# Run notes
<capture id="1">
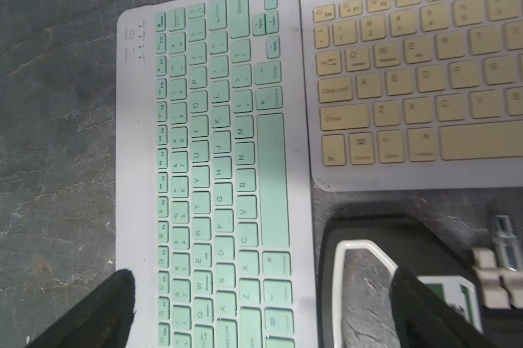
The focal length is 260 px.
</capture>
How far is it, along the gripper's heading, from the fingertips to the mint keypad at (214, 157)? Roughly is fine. Approx. 11 cm.
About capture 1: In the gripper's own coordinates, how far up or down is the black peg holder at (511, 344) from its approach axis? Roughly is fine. Down 6 cm.
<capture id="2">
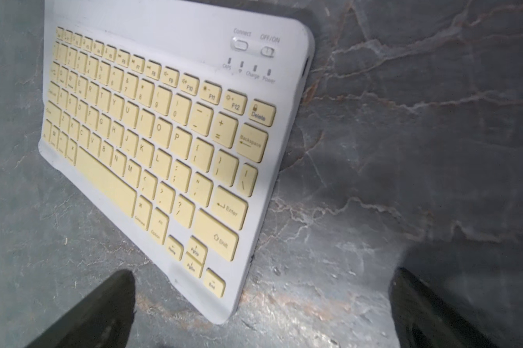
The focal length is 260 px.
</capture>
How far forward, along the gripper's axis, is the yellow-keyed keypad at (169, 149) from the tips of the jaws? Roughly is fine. Approx. 9 cm.
